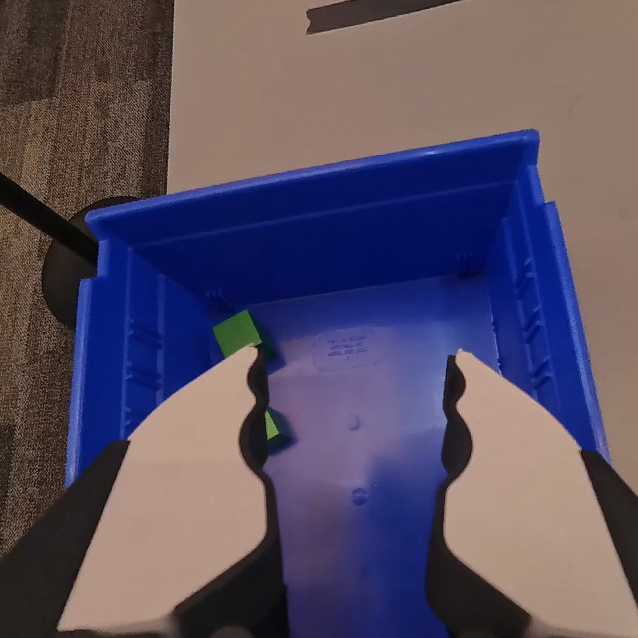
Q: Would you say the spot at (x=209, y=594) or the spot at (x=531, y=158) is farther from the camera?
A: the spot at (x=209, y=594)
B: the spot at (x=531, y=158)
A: B
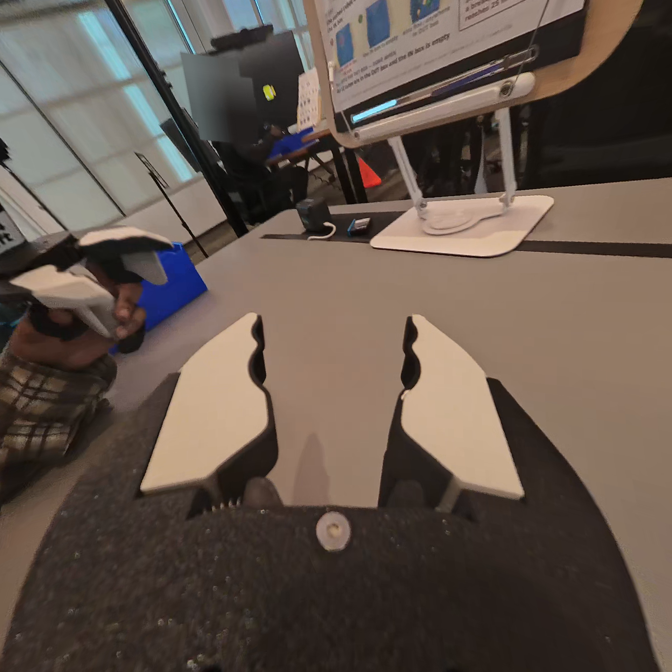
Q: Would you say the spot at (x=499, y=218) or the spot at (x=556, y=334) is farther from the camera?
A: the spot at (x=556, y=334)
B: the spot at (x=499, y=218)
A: B
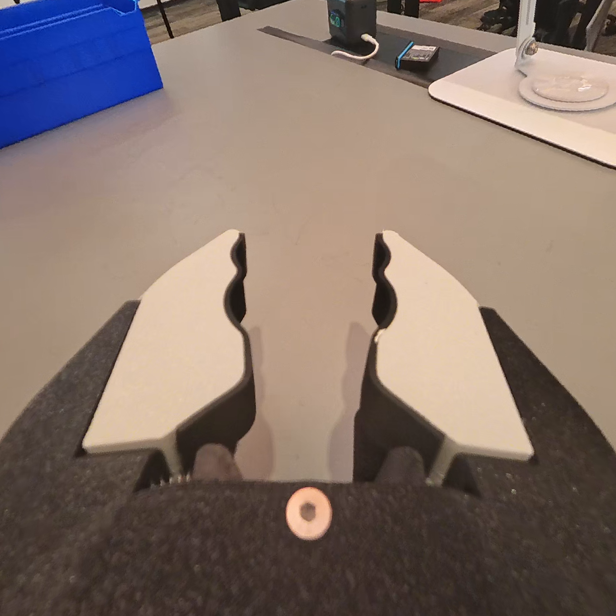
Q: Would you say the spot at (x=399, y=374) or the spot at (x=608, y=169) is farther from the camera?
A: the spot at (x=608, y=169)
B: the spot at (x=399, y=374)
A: A
